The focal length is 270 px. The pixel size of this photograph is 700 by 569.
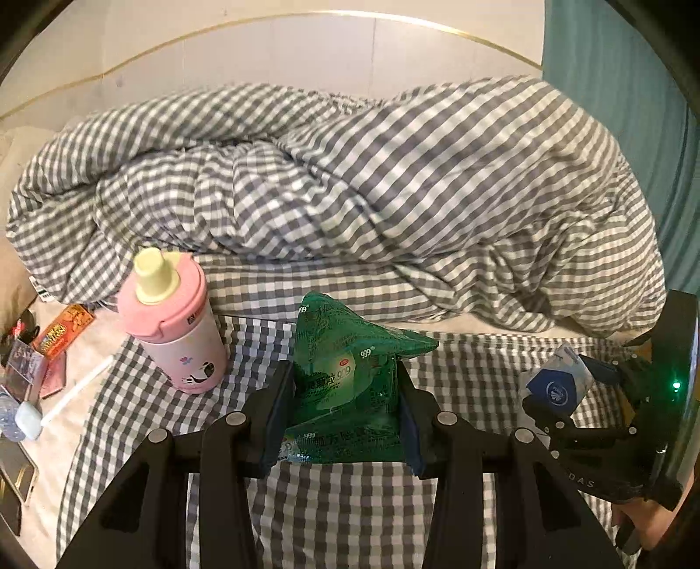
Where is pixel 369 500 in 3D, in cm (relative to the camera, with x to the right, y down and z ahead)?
(2.6, 17.5, 18.6)

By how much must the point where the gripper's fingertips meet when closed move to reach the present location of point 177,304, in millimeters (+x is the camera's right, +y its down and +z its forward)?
(-122, -31, 47)

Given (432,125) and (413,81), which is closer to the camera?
(432,125)

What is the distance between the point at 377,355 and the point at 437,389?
21.0 centimetres

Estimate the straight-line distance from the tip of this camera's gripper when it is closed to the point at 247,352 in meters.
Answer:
0.20

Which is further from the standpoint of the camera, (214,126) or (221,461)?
(214,126)

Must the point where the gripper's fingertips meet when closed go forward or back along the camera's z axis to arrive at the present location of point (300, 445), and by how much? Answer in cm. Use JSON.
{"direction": "back", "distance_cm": 2.6}

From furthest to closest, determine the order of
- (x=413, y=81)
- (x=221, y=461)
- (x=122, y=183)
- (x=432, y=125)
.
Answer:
(x=413, y=81), (x=122, y=183), (x=432, y=125), (x=221, y=461)

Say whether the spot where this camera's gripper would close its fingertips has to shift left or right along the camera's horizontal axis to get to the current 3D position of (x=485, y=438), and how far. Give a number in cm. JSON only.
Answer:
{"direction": "right", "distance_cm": 4.7}

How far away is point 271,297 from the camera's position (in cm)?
29.2

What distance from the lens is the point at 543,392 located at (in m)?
0.16

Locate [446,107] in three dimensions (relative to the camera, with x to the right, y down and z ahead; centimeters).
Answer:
(9.0, -16.1, 17.1)

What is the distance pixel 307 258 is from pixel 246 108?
215 millimetres

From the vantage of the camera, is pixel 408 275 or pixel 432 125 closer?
pixel 432 125

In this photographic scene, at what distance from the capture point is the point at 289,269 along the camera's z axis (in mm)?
295

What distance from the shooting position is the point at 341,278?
0.30 m

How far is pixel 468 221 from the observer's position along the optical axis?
230mm

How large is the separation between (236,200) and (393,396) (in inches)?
8.94

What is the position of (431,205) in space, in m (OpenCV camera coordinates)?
(0.080, -0.082, 0.216)

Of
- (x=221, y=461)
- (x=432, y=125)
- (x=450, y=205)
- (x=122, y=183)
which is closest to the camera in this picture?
(x=221, y=461)

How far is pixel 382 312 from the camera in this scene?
0.31 meters

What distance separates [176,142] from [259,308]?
0.23m

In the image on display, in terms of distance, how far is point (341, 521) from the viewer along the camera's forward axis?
6.71 inches

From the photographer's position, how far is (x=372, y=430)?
0.10 meters

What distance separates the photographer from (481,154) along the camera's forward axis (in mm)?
183

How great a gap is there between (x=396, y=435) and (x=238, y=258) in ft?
0.85

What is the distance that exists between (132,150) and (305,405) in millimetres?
342
